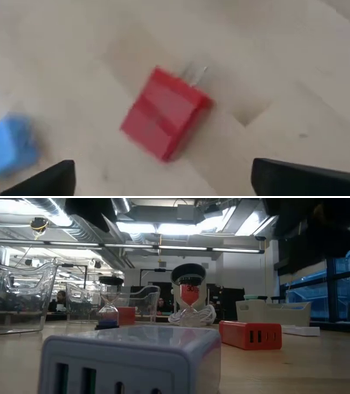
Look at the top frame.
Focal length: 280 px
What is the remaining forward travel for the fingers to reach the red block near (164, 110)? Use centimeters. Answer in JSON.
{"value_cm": 9.2}
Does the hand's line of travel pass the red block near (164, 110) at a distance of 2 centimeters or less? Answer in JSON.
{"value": true}
